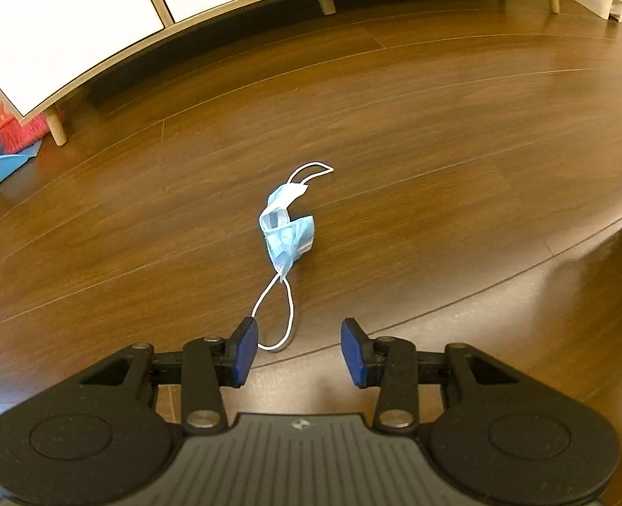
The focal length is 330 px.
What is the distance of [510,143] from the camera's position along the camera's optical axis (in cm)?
34.2

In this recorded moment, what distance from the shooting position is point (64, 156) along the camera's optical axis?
0.536 meters

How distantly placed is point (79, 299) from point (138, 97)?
447 millimetres

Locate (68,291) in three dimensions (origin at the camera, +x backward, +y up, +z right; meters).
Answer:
(-0.363, -0.056, -0.337)

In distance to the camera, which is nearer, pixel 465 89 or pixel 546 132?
pixel 546 132

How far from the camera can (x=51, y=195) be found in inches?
18.88

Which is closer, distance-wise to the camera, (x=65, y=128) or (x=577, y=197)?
(x=577, y=197)

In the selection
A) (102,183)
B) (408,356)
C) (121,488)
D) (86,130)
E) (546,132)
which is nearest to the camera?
(121,488)

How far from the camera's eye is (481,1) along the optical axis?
0.559 m

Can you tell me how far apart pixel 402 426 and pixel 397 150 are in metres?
0.352

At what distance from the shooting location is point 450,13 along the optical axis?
0.530 metres

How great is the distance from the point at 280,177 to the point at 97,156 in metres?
0.385

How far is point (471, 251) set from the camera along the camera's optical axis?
29.2cm

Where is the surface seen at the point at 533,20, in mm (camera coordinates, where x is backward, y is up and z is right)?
(-500, 555, 548)

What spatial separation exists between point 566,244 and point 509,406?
1.034 feet

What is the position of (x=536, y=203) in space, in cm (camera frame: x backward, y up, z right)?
(-29.9, 5.2, 25.2)

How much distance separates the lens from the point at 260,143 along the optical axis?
0.410m

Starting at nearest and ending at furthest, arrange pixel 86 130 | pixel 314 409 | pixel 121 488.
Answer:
pixel 121 488
pixel 314 409
pixel 86 130

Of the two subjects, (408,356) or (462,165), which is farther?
(462,165)

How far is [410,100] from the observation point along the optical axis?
0.402 meters

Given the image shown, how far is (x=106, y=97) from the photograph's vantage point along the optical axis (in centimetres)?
61.2

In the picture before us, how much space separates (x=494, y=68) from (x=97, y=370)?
0.602 m

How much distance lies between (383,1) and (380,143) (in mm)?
512
